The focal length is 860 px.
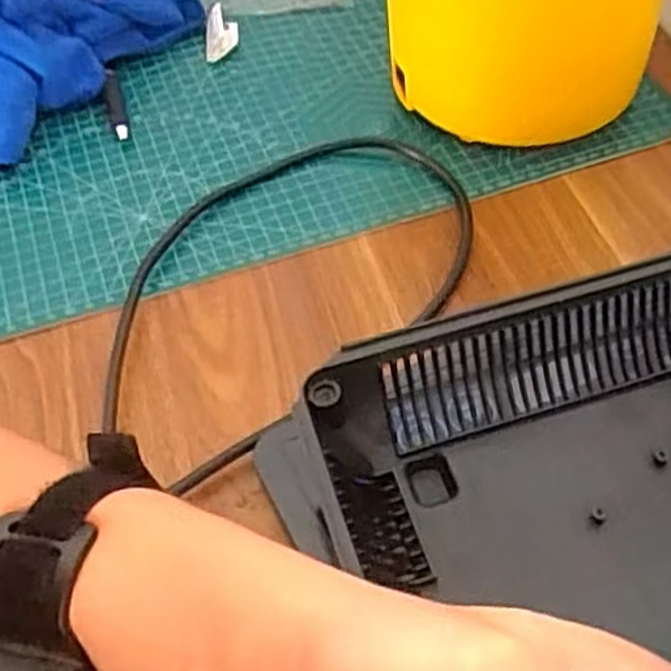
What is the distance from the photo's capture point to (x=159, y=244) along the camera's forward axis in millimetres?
490

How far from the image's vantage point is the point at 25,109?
0.542 metres

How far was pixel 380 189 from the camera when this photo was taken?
508mm

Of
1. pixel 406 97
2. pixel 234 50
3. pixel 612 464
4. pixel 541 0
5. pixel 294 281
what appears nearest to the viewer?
pixel 612 464

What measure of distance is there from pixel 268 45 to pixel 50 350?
29.2 centimetres

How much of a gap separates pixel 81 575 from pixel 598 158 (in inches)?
15.31

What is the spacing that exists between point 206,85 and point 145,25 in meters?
0.066

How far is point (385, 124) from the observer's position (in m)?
0.548

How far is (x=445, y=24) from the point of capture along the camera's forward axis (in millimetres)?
460

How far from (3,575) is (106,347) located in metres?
0.202

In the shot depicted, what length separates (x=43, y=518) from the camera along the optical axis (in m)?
0.275

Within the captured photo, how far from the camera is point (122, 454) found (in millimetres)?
300

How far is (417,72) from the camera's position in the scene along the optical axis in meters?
0.514

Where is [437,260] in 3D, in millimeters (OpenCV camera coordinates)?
(58, -42, 474)

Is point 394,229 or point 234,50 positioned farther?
point 234,50

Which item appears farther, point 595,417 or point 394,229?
point 394,229

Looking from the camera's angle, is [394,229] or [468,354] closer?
[468,354]

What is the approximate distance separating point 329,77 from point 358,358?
30.2 cm

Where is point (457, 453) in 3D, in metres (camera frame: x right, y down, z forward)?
(0.052, 0.050, 0.358)

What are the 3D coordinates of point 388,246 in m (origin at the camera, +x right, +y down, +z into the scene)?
(0.031, -0.050, 0.486)

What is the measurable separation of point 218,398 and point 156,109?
0.796 feet

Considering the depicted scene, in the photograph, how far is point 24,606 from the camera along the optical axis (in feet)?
0.852

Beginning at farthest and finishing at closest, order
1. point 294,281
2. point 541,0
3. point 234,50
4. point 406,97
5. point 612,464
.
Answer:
point 234,50 > point 406,97 > point 294,281 > point 541,0 > point 612,464
